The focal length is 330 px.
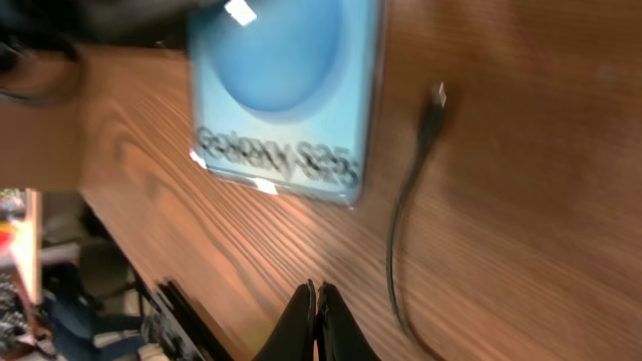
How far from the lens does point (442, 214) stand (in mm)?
202

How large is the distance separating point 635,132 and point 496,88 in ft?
0.206

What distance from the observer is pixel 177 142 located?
40.6 cm

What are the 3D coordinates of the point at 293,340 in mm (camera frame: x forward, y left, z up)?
(62, 5, -31)

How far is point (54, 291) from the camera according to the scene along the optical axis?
5.821 feet

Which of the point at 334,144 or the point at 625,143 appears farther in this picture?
the point at 625,143

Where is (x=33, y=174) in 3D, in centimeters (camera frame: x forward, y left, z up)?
(61.5, 54.3, 0.9)

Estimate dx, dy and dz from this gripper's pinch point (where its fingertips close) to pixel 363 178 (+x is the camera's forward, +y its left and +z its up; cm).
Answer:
(0.8, -1.5, 3.5)

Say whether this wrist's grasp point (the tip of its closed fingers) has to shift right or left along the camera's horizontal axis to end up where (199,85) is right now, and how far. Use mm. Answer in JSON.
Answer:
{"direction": "left", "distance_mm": 44}

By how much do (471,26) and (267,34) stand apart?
138mm

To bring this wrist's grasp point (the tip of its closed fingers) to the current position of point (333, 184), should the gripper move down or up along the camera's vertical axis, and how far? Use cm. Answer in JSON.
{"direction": "up", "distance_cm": 3.3}

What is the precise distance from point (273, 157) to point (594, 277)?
0.545ft

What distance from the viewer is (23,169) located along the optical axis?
601 mm

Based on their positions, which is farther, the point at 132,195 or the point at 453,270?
the point at 132,195

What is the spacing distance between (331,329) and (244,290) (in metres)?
0.298

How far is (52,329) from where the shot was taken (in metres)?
1.777

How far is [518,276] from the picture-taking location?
178 millimetres

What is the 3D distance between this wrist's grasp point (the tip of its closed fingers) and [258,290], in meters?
0.250

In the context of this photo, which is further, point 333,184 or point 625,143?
point 625,143

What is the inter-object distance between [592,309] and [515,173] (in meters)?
0.074

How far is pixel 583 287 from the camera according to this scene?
6.30 inches

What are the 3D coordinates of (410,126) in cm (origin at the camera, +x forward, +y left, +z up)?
(21.1, -6.0, 3.4)

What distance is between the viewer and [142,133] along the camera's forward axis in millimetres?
468

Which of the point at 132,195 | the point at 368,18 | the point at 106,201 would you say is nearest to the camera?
the point at 368,18

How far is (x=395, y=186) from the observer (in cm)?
22.1

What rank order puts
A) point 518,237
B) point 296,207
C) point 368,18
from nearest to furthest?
point 368,18 < point 518,237 < point 296,207

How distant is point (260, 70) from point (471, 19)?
0.467ft
